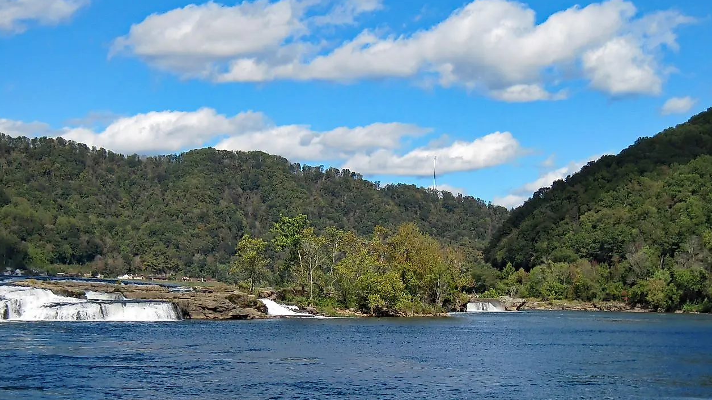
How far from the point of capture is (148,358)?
45964 millimetres

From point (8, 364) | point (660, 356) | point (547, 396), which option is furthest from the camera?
point (660, 356)

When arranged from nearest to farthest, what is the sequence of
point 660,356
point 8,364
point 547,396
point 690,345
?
point 547,396
point 8,364
point 660,356
point 690,345

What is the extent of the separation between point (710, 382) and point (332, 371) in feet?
53.8

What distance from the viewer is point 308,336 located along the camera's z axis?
66635 millimetres

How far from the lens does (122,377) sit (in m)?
36.9

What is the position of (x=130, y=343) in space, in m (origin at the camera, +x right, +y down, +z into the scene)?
(-14.07, 8.92, 56.02)

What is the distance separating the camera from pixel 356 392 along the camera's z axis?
33.6 metres

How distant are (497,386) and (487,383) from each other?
1241mm

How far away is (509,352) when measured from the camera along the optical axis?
183ft

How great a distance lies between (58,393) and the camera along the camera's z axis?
31.3m

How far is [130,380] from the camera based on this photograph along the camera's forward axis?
117ft

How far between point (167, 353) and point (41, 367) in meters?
10.6

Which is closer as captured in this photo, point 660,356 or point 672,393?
point 672,393

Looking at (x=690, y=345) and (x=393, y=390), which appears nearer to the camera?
(x=393, y=390)

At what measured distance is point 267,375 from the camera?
129 ft

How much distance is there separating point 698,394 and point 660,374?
845 centimetres

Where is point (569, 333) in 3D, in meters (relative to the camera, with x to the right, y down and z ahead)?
(18.66, 11.74, 79.15)

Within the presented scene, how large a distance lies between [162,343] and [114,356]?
10.5 m

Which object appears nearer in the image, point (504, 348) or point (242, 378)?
point (242, 378)

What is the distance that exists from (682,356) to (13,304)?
54423mm

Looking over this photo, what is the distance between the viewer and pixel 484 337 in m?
70.0

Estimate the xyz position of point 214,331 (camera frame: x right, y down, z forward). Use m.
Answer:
(-11.13, 10.37, 70.85)
